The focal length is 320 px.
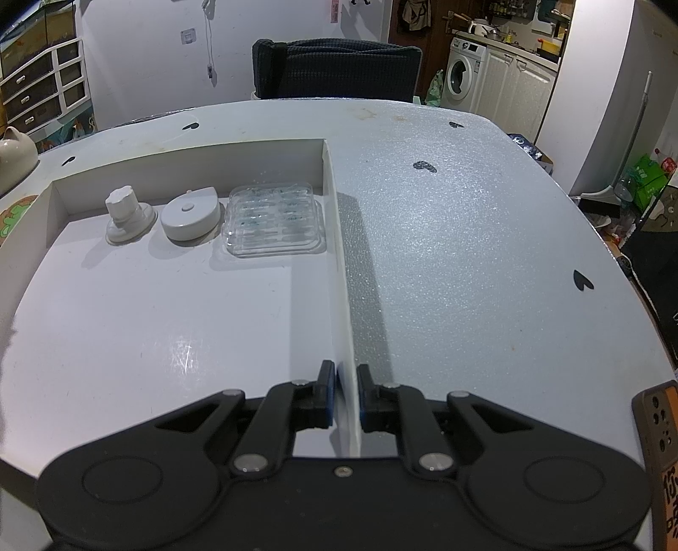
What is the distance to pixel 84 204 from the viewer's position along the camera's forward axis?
0.811 feet

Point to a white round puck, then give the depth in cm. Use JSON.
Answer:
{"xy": [192, 214], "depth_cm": 22.3}

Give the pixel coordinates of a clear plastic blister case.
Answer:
[274, 218]

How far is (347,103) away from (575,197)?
55.32 inches

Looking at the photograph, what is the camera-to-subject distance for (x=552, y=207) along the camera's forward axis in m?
0.307

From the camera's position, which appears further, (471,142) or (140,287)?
(471,142)

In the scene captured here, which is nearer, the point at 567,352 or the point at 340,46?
the point at 567,352

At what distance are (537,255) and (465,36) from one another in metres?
2.815

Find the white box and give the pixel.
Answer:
(339, 271)

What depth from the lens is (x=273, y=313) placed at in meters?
0.191

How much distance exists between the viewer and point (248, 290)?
0.202 meters

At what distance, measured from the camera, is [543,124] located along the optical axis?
132.6cm

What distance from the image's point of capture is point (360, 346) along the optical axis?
182mm

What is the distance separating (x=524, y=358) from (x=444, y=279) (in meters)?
0.081

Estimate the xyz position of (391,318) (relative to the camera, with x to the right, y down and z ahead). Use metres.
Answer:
(0.029, 0.015, 0.196)

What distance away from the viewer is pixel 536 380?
171 mm

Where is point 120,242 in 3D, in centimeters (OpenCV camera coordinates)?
(-19.8, -4.6, 22.4)

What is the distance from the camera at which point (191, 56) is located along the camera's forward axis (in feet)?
2.505

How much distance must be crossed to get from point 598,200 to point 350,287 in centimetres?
159.4

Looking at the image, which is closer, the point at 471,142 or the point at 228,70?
the point at 471,142
